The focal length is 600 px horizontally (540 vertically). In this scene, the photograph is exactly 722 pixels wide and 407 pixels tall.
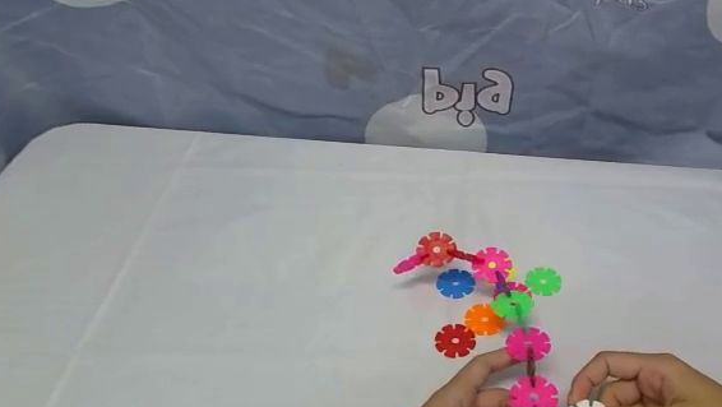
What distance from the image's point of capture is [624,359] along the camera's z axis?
36.0 centimetres

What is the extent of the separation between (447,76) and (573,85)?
0.131 meters

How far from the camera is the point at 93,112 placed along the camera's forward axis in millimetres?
732

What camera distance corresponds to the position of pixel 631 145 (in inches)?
26.15

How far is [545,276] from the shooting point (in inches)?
19.79

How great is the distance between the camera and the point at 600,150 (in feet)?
2.220

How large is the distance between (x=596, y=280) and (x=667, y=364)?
0.156m

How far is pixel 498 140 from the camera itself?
0.681 meters

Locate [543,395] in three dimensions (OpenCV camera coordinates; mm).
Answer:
(117, 141, 374)

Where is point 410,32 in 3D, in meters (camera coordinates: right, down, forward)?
(0.050, -0.181, 0.600)

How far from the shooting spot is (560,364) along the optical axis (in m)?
0.440

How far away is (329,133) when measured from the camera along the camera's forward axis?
718 millimetres

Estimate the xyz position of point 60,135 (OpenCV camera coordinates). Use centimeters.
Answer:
(-29.9, -7.5, 74.3)

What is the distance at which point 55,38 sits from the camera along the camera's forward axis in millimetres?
680
